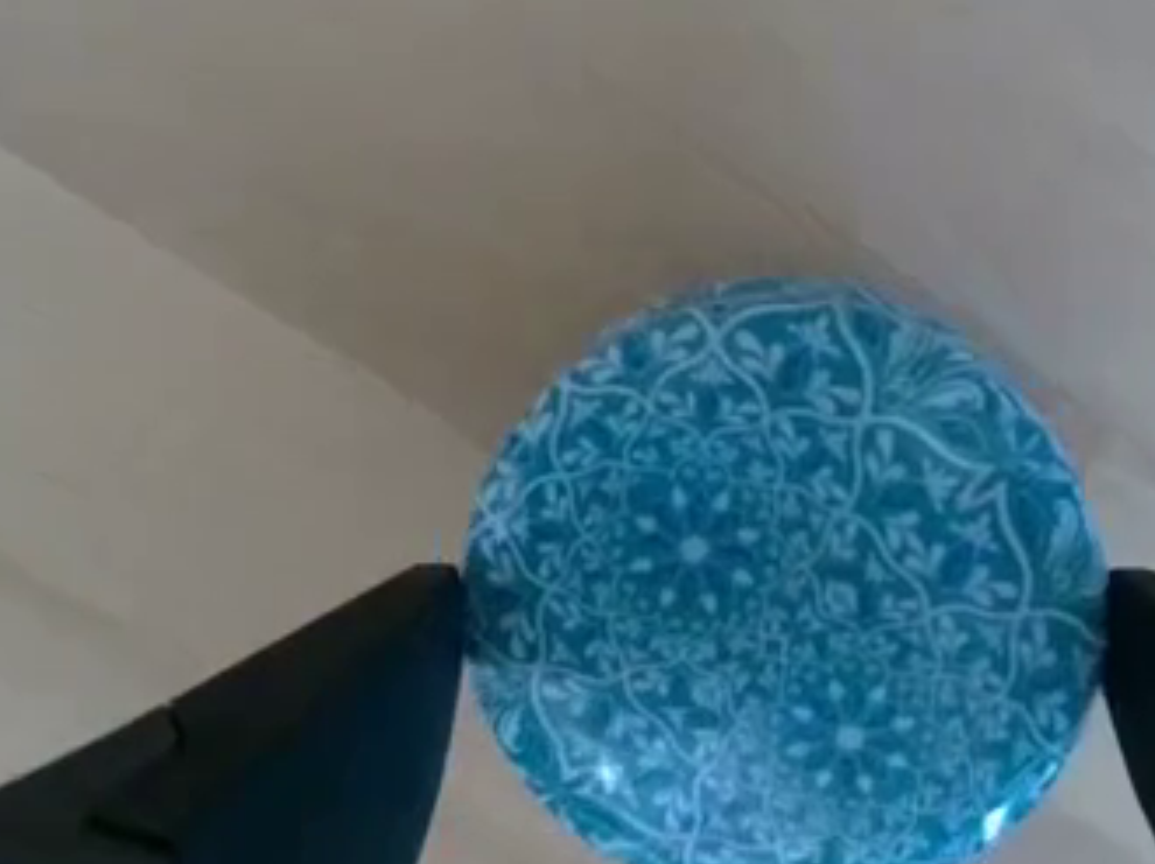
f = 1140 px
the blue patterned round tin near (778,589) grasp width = 6 cm
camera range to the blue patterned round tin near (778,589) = 10 cm
